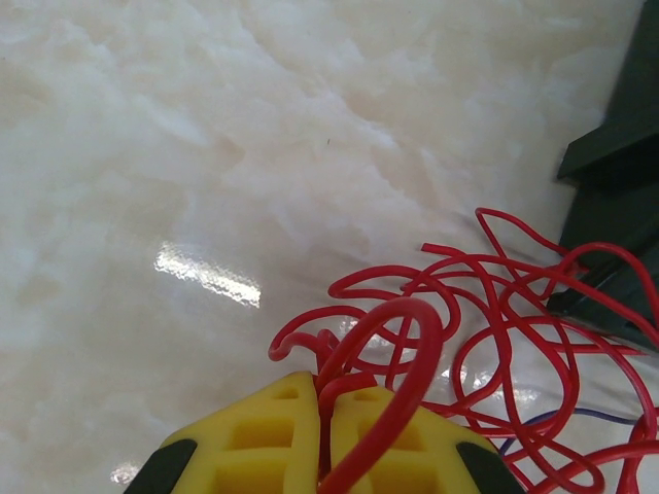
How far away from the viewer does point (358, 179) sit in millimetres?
143

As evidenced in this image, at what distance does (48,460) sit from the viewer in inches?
5.02

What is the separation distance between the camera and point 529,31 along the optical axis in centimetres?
15.3

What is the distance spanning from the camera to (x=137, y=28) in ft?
0.47

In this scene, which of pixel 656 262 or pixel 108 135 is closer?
pixel 656 262

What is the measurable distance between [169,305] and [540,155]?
0.14m

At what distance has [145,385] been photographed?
132 millimetres

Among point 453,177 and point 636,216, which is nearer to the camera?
point 636,216

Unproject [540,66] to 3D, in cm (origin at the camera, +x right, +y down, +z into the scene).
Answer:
(8.2, -7.0, 15.2)

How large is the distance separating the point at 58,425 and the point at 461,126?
171mm

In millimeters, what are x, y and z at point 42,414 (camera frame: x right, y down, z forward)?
(-90, 53, 129)

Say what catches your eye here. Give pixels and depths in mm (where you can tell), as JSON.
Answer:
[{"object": "black bin", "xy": [618, 154], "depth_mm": 123}, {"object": "red cable", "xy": [494, 309]}]

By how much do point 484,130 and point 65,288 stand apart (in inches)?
6.16

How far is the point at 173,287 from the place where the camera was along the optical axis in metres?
0.14

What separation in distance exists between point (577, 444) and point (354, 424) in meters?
0.11

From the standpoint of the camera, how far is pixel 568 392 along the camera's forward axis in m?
0.13

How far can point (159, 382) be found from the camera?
0.434 ft

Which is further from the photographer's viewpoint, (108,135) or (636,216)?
(108,135)
